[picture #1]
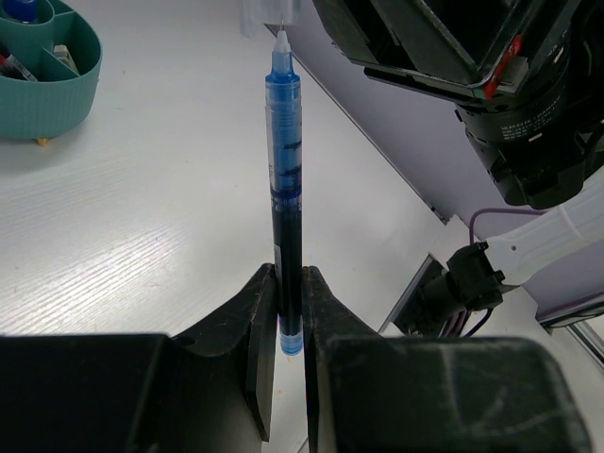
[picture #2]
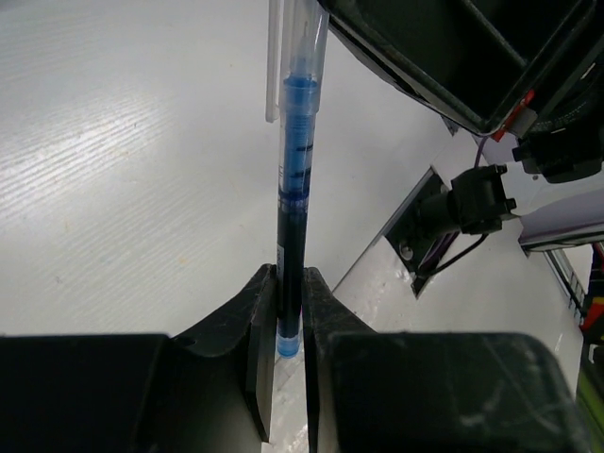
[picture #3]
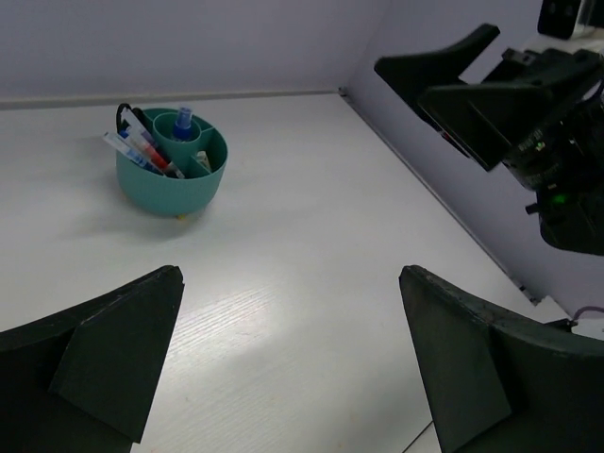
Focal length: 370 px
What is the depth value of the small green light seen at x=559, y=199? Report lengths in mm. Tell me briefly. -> Around 346 mm.
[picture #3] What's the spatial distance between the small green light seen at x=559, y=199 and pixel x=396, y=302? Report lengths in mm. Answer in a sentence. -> It's about 313 mm.
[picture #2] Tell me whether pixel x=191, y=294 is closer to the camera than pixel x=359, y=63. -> Yes
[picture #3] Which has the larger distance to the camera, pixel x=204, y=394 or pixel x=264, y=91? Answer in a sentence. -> My answer is pixel x=264, y=91.
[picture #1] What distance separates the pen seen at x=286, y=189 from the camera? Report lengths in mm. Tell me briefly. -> Estimated at 105 mm.
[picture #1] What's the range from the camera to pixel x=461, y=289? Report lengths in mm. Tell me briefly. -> Roughly 530 mm.
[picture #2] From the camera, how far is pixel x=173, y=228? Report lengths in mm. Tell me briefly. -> 346 mm from the camera.
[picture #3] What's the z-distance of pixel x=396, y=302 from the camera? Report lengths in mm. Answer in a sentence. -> It's 608 mm away.
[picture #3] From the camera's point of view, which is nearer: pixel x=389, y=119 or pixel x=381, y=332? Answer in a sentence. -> That's pixel x=381, y=332.
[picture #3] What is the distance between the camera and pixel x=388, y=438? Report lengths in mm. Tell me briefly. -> Roughly 463 mm from the viewpoint.
